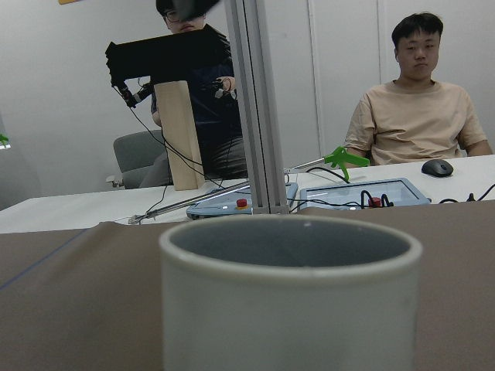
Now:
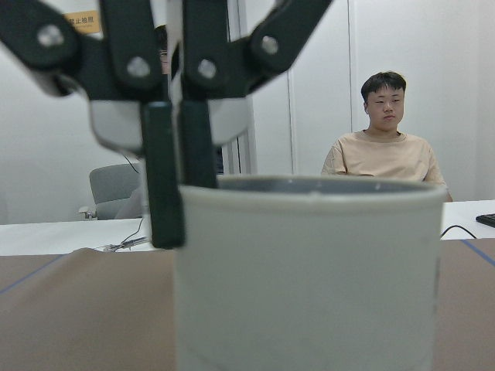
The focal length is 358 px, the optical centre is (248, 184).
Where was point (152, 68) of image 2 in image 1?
moved
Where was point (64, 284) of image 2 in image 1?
[88, 260]
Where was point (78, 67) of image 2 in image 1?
moved
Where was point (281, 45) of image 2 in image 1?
moved
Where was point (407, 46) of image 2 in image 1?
out of view
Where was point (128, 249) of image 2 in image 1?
[153, 219]
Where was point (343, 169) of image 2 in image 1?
[371, 125]
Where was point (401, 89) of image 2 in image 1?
[437, 32]
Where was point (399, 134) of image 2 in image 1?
[433, 83]
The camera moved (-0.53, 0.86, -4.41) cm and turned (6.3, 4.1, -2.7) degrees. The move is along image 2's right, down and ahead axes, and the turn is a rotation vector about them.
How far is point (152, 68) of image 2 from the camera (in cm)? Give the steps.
Same point in image 1: it moved, so can't triangulate
Estimated depth ≈ 10.2 cm
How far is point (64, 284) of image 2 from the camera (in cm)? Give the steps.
Same point in image 1: (88, 260)
Lens distortion: small
Corrected for the turn = (88, 260) rotated by (-6.3, -4.1, 2.7) degrees = (46, 297)
Parallax in x = 46 − 64 = -18 px
Pixels from centre = 46 − 248 = -202 px
Depth = (focal length × move right − pixels from centre × move ahead) ÷ parallax = (358 × (-0.53) − (-202) × (-4.41)) ÷ (-18) = (-189.74 − 890.82) ÷ (-18) = -1080.56 ÷ (-18) = 60.0 cm
